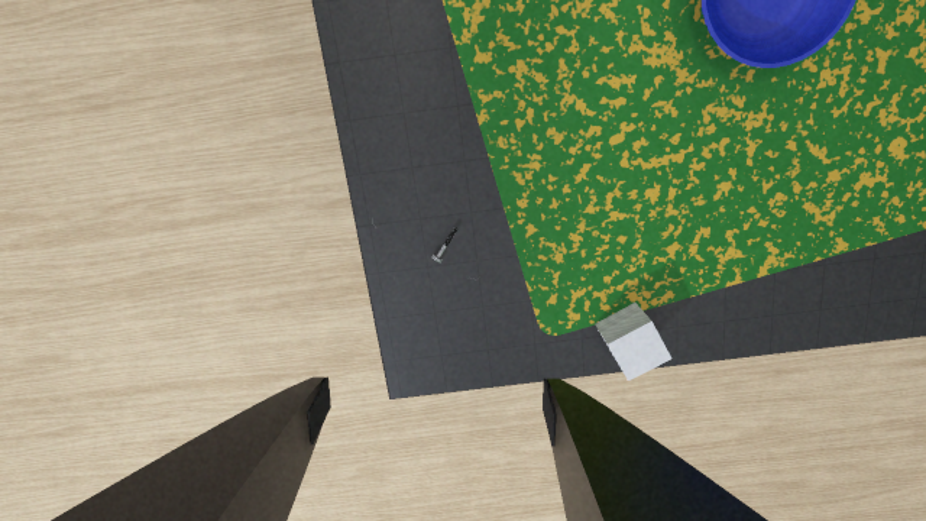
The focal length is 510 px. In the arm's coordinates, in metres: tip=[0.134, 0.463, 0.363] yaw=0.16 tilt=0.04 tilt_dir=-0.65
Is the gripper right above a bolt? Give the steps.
Bolt: at (444, 246)
Spot straight below the gripper: (448, 205)
Gap right in the picture: about -0.003 m
Gap up in the picture: about -0.033 m
Picture right, in the arm's axes = (cos(yaw), sin(yaw)) = (cos(0.16), sin(0.16)) = (0.987, 0.159)
Picture up, in the arm's axes = (-sin(yaw), cos(yaw)) = (-0.159, 0.987)
Move = gap right * picture right + gap up * picture up = -0.003 * (0.987, 0.159) + (-0.033) * (-0.159, 0.987) = (0.002, -0.033) m
Target = tip + move = (0.134, 0.463) + (0.002, -0.033) = (0.136, 0.430) m
Distance to move = sqrt(0.002^2 + (-0.033)^2) = 0.033 m
Lined up (within 0.02 m)? 0.033 >= 0.02, so no
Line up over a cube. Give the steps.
Cube: at (633, 340)
Spot straight below the gripper: (448, 205)
Gap right in the picture: about 0.151 m
Gap up in the picture: about -0.105 m
Picture right, in the arm's axes = (cos(yaw), sin(yaw)) = (cos(0.16), sin(0.16)) = (0.987, 0.159)
Picture up, in the arm's axes = (-sin(yaw), cos(yaw)) = (-0.159, 0.987)
Move = gap right * picture right + gap up * picture up = 0.151 * (0.987, 0.159) + (-0.105) * (-0.159, 0.987) = (0.166, -0.080) m
Target = tip + move = (0.134, 0.463) + (0.166, -0.080) = (0.300, 0.383) m
Distance to move = sqrt(0.166^2 + (-0.080)^2) = 0.184 m
Lined up to begin with (within 0.02 m)? 0.184 >= 0.02, so no
